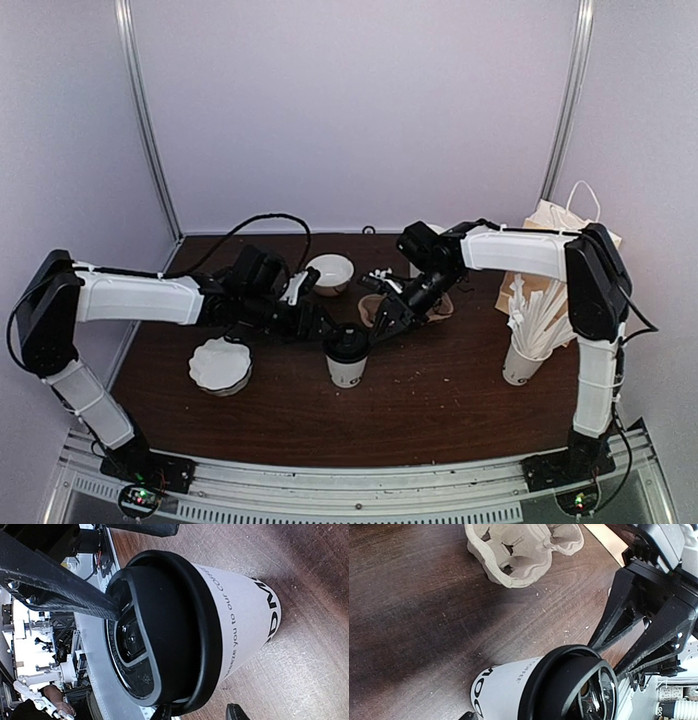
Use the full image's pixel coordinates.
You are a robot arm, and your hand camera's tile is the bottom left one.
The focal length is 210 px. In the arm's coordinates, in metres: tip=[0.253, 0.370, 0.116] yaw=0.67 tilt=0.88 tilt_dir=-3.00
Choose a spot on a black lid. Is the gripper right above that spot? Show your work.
Black lid: at (176, 624)
Where the gripper would land: (285, 663)
Error right in the picture ~ 0.005 m, ignoring height (the point only appears left of the landing spot because of the viewpoint)
Error up in the picture ~ 0.047 m
Picture right, in the arm's axes = (cos(yaw), sin(yaw)) = (cos(0.67), sin(0.67)) = (0.784, 0.621)
Picture up, in the arm's axes = (-sin(yaw), cos(yaw)) = (-0.621, 0.784)
Move = error right * picture right + error up * picture up = 0.005 * (0.784, 0.621) + 0.047 * (-0.621, 0.784) = (-0.025, 0.040) m
New position = tip + move = (0.253, 0.370) + (-0.025, 0.040) = (0.228, 0.410) m
Length of the move = sqrt((-0.025)**2 + 0.040**2) = 0.047 m
Lined up (within 0.02 m)? 0.047 >= 0.02, so no
